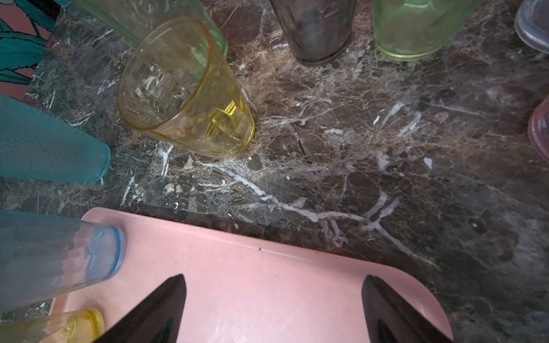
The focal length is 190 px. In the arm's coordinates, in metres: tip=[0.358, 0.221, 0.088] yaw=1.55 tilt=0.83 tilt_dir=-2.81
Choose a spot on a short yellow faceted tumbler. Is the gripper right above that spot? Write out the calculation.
Short yellow faceted tumbler: at (212, 123)
Spot straight below the gripper: (300, 269)
Error right in the picture: about -0.048 m
Error up in the picture: about 0.099 m
Picture right, in the arm's axes = (cos(yaw), sin(yaw)) = (cos(1.55), sin(1.55)) = (0.021, 1.000)
Picture up, in the arm's axes = (-sin(yaw), cos(yaw)) = (-1.000, 0.021)
Move = error right * picture right + error up * picture up = -0.048 * (0.021, 1.000) + 0.099 * (-1.000, 0.021) = (-0.100, -0.046) m
Target = tip + move = (0.358, 0.221) + (-0.100, -0.046) = (0.258, 0.175) m
Distance to move = sqrt((-0.100)^2 + (-0.046)^2) = 0.110 m
Lined up (within 0.02 m)? 0.110 >= 0.02, so no
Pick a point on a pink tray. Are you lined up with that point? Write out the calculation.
Pink tray: at (267, 292)
Spot straight below the gripper: (300, 269)
Error right in the picture: about -0.030 m
Error up in the picture: about -0.018 m
Picture right, in the arm's axes = (cos(yaw), sin(yaw)) = (cos(1.55), sin(1.55)) = (0.021, 1.000)
Picture up, in the arm's axes = (-sin(yaw), cos(yaw)) = (-1.000, 0.021)
Move = error right * picture right + error up * picture up = -0.030 * (0.021, 1.000) + (-0.018) * (-1.000, 0.021) = (0.017, -0.030) m
Target = tip + move = (0.358, 0.221) + (0.017, -0.030) = (0.375, 0.191) m
Distance to move = sqrt(0.017^2 + (-0.030)^2) = 0.034 m
Lined up (within 0.02 m)? 0.034 >= 0.02, so no
